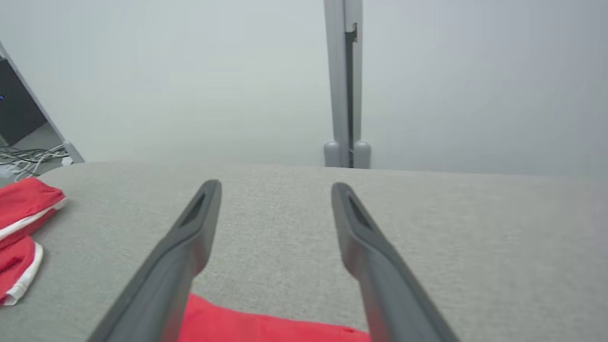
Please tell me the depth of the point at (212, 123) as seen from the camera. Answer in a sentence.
The point at (212, 123) has a depth from the camera of 74.6 centimetres.
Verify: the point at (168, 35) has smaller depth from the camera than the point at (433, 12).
no
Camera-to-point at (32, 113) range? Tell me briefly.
The depth of the point at (32, 113) is 163.1 centimetres.
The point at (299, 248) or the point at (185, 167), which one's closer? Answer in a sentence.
Between the point at (185, 167) and the point at (299, 248), the one that comes first in depth is the point at (299, 248).
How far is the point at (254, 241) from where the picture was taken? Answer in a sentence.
Looking through the camera, the point at (254, 241) is about 31.1 centimetres away.
